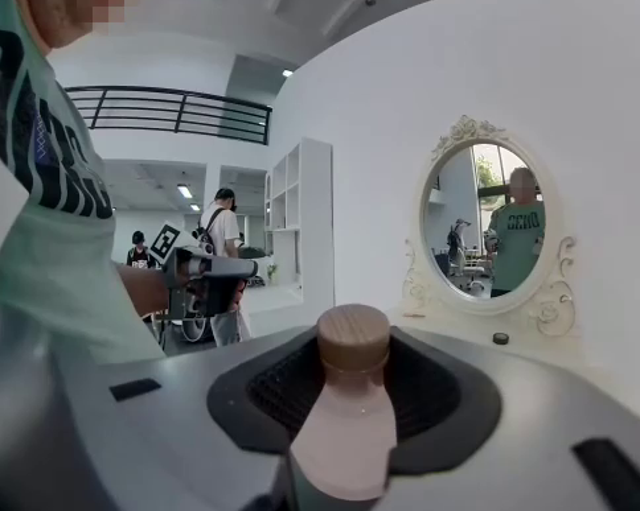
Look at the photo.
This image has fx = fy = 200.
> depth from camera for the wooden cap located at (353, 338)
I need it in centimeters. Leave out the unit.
9.2
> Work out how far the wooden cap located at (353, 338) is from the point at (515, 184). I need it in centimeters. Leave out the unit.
74.9
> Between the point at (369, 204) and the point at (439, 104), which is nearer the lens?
point at (439, 104)
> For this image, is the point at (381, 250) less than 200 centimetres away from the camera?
yes
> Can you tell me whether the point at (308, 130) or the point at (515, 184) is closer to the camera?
point at (515, 184)
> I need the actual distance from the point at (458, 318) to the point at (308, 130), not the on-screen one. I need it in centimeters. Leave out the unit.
198.3
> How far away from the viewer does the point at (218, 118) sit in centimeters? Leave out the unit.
303.6
